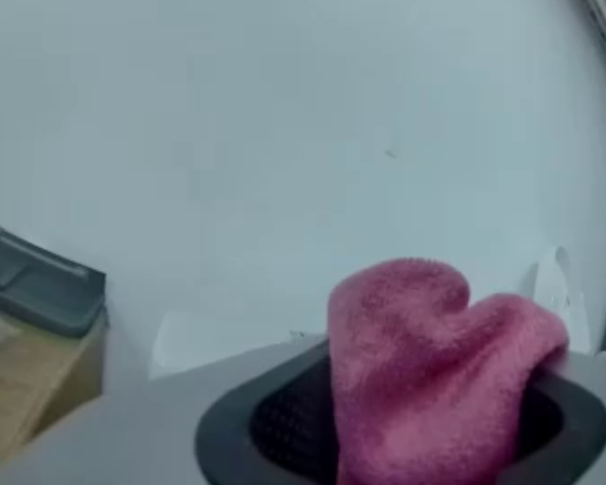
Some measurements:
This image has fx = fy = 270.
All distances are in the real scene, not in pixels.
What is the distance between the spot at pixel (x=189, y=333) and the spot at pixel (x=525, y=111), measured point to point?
102.5 cm
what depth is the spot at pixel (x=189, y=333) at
31.1 cm
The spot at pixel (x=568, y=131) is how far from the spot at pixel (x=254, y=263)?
130.1 cm
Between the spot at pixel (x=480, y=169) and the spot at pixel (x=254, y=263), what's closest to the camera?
the spot at pixel (x=254, y=263)
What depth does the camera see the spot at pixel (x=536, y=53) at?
60.5 cm
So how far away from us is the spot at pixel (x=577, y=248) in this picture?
84.0 cm
